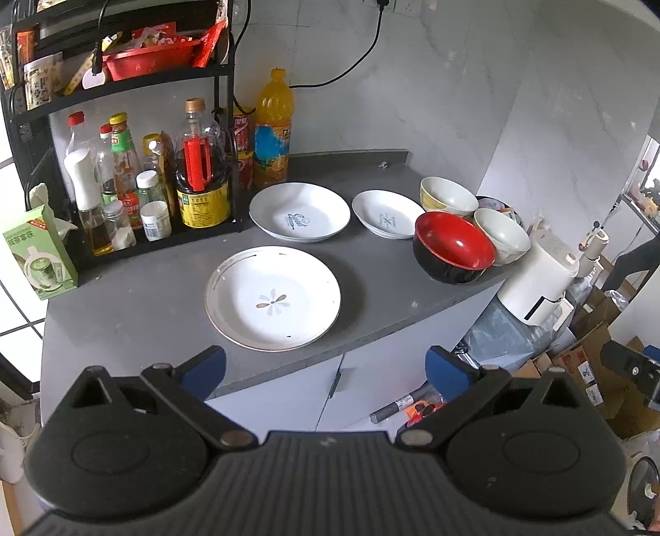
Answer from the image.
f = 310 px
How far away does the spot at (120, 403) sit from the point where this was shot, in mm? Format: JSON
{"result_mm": 64}
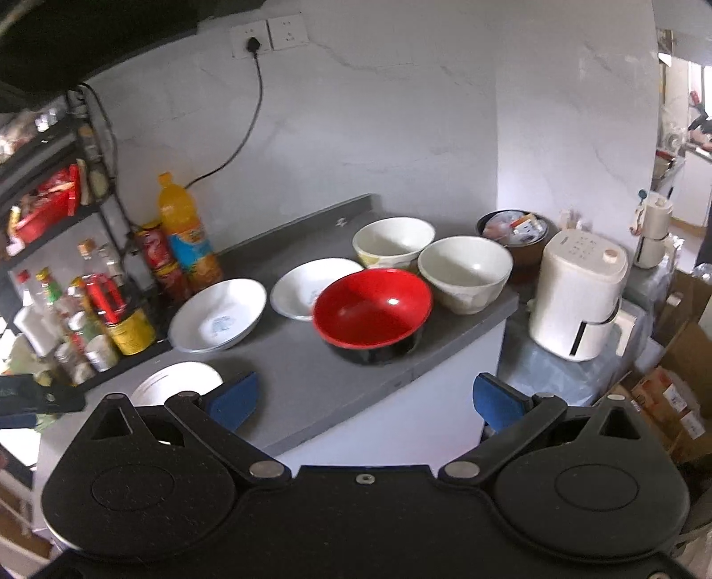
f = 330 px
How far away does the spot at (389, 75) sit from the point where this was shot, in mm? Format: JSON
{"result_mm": 730}
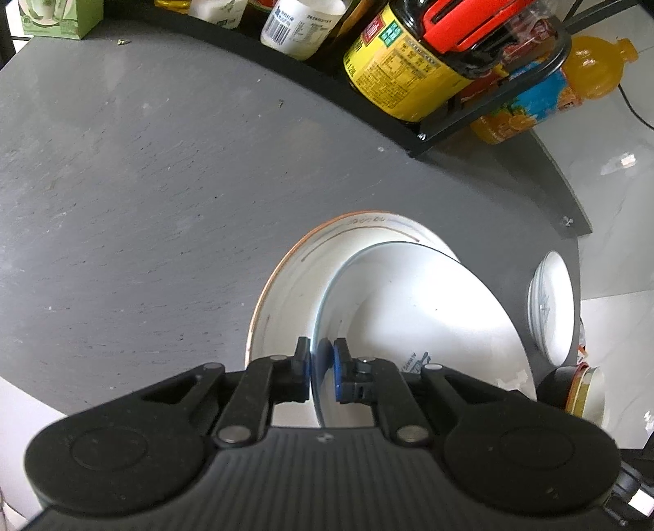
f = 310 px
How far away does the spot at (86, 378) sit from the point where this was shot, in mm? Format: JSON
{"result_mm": 135}
